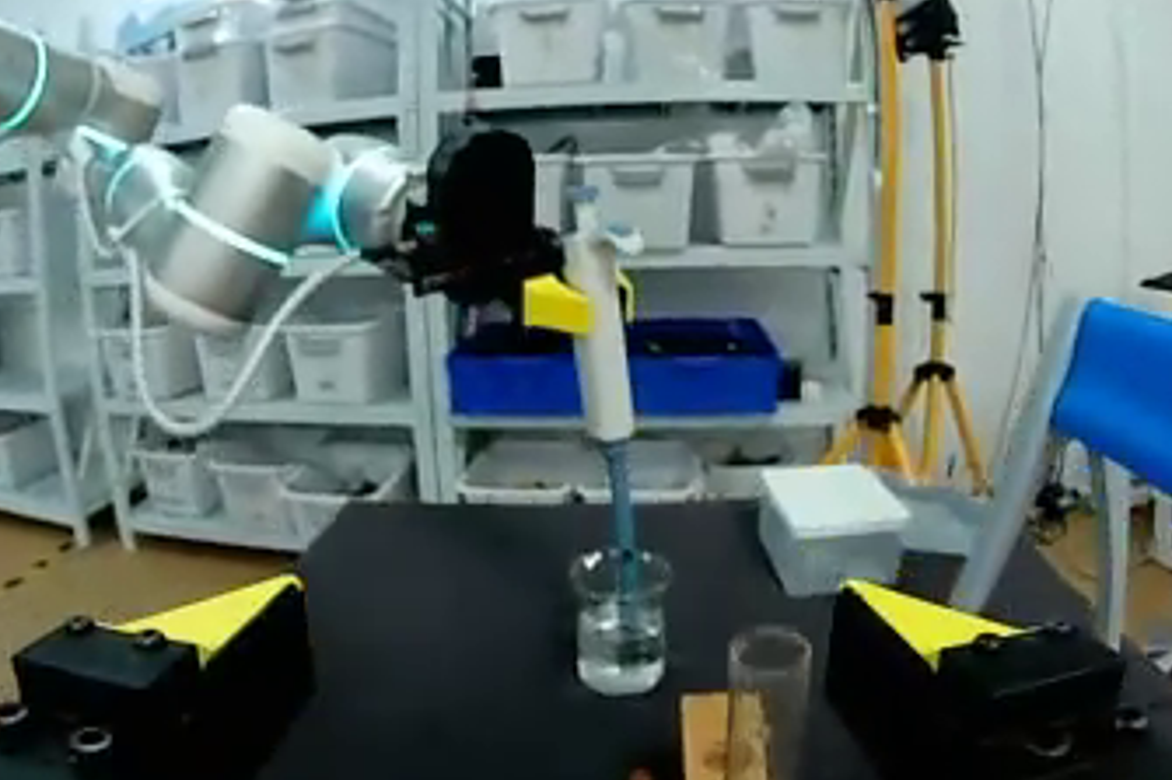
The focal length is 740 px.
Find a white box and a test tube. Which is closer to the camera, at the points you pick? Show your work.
White box: at (547, 36), depth ≈ 176.2 cm
Test tube: at (764, 718), depth ≈ 16.3 cm
Depths: 16.3 < 176.2
Closer: test tube
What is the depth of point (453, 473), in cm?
199.8
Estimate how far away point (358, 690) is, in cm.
44.6
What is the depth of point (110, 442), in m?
2.110
